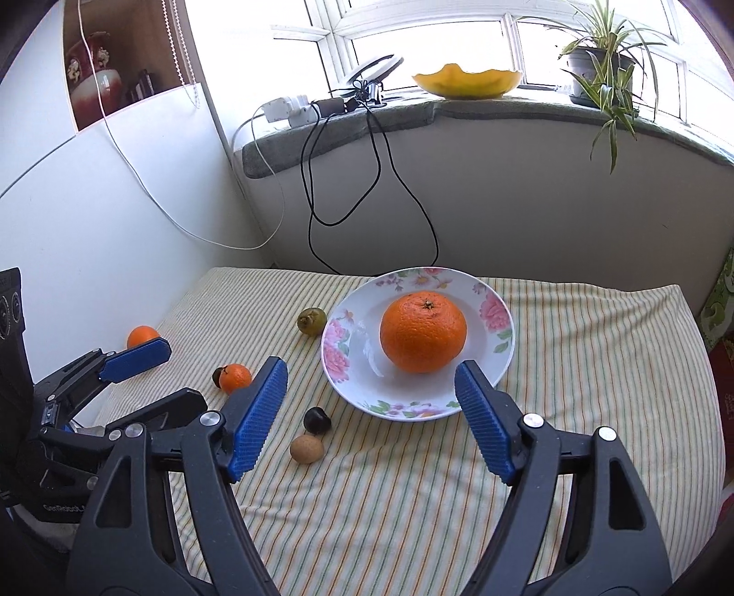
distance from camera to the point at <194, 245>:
0.498 metres.
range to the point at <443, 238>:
0.510 metres.
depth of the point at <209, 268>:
0.538 metres.
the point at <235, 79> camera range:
0.484 metres.
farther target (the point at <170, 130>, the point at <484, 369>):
The point at <170, 130>.
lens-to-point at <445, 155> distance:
0.403 metres.
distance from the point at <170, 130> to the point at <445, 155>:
0.524 metres.
